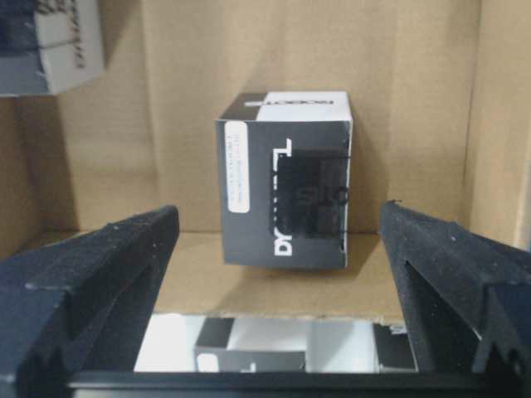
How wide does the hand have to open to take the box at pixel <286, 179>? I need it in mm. roughly 47 mm
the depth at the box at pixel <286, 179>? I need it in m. roughly 0.193 m
